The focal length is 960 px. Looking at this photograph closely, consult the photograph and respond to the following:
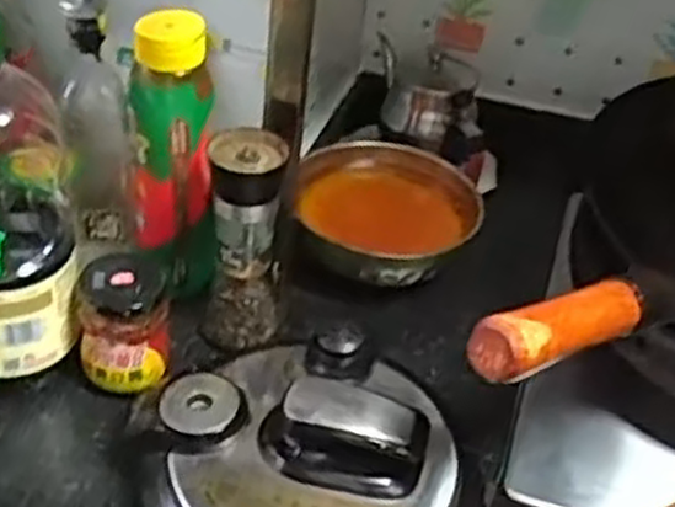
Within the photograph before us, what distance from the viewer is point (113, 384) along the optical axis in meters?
0.73

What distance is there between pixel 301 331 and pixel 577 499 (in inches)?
9.96

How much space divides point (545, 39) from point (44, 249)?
1.912 feet

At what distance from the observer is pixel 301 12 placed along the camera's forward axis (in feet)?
2.36

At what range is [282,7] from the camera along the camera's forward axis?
0.71 meters

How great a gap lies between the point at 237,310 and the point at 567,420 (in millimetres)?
265

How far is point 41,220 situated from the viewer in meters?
0.68

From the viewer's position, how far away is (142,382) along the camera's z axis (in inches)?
28.60

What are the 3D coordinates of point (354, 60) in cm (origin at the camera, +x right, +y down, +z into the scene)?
(1.8, -22.1, 110.7)

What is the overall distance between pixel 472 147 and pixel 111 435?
1.421ft

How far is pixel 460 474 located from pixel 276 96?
313 mm

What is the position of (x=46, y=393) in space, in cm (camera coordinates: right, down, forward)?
(-22.9, 10.9, 73.9)

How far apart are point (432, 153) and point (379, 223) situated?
90mm

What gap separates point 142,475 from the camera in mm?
681

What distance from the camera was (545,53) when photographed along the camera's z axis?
102.3 centimetres

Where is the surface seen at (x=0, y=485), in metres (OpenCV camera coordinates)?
(-0.239, 0.165, 0.667)

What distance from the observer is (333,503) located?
624mm

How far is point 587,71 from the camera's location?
1.02 metres
